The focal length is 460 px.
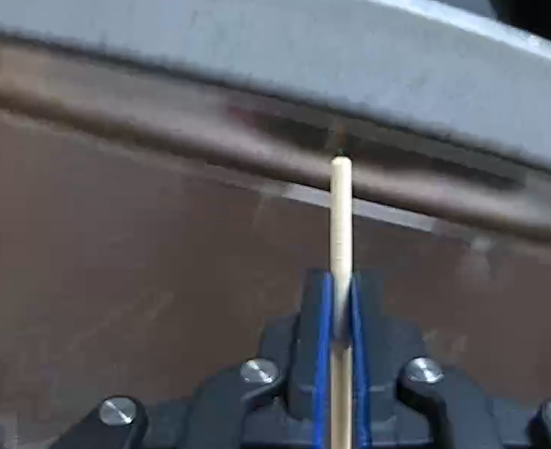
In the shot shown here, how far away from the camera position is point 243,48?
0.513 ft

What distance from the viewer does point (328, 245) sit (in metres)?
0.185

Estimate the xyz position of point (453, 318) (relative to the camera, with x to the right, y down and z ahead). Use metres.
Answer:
(0.078, 0.044, 0.192)

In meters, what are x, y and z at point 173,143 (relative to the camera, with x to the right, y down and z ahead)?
(-0.041, -0.031, 0.178)

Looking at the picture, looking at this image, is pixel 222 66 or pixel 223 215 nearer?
pixel 222 66

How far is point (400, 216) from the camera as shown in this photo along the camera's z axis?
0.582 feet

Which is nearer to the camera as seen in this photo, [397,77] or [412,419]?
[412,419]

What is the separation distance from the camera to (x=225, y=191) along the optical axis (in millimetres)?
182

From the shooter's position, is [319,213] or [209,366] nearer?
[319,213]

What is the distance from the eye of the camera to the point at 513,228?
174mm

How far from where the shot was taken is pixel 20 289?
0.710ft

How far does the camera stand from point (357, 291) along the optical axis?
111 mm

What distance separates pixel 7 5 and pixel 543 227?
0.255 metres

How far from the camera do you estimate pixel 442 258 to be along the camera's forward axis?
182 mm

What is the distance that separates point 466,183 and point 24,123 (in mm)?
194

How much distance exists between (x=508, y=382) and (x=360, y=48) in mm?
179

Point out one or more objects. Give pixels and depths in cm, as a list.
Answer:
- wooden chopstick (341, 227): 12.6 cm
